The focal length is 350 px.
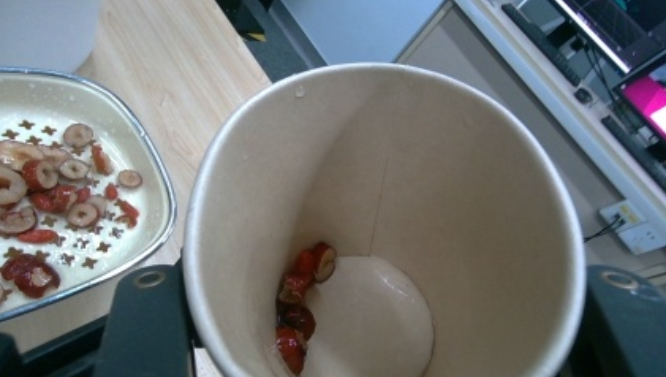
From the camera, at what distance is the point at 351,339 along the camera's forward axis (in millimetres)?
138

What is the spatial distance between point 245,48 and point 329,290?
0.50 m

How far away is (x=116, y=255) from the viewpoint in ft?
0.66

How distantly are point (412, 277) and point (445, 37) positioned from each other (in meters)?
1.41

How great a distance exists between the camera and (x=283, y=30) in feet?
5.95

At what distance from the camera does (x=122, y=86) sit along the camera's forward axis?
389mm

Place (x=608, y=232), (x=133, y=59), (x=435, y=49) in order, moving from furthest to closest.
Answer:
(x=435, y=49), (x=608, y=232), (x=133, y=59)

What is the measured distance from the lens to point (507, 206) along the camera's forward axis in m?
0.09

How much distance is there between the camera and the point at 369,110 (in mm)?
101

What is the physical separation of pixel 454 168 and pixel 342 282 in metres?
0.08

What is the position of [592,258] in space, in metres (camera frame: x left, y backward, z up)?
(-0.913, -1.205, -0.248)

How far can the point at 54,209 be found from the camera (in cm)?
19.1

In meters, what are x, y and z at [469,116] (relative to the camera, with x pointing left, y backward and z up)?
(-0.035, -0.089, 0.019)

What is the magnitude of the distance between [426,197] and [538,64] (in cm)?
132.2

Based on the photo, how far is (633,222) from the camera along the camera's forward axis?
3.568 ft

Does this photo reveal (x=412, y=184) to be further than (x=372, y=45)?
No

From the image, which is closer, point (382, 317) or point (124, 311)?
point (124, 311)

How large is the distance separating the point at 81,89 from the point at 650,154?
185.0 centimetres

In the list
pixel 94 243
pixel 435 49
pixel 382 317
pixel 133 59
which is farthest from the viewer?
pixel 435 49

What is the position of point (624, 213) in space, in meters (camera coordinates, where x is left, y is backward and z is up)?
(-0.934, -1.098, -0.079)

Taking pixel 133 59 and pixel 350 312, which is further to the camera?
pixel 133 59

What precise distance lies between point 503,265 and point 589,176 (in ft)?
4.40

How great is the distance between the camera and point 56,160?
0.672 ft
